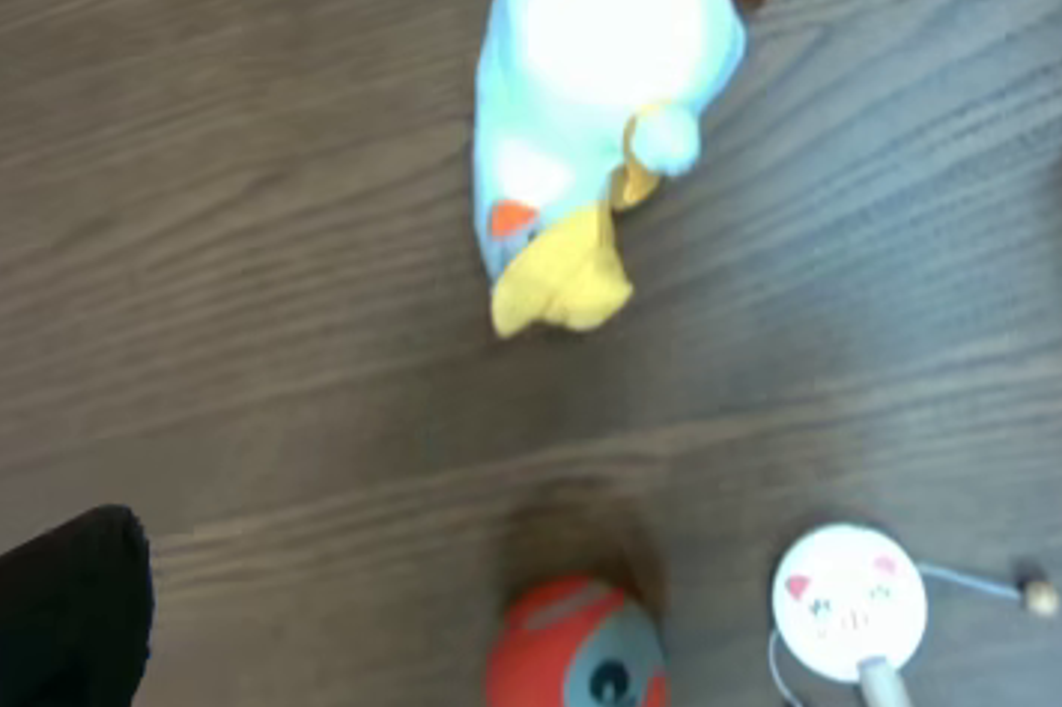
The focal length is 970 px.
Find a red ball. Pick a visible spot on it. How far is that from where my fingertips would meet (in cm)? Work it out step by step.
Where the fingertips would meet: at (618, 558), depth ≈ 9.5 cm
Red ball: at (574, 678), depth ≈ 28.7 cm
Ahead = object depth − fingertip depth = 28.7 − 9.5 = 19.2 cm
Right of the fingertips ≈ -1.5 cm
Down from the fingertips ≈ 10.4 cm
Distance = √(ahead² + right² + down²) = √(19.2² + (-1.5)² + 10.4²) = 21.9 cm
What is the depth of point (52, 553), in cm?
8.0
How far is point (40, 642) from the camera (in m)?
0.077
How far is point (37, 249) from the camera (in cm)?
37.4
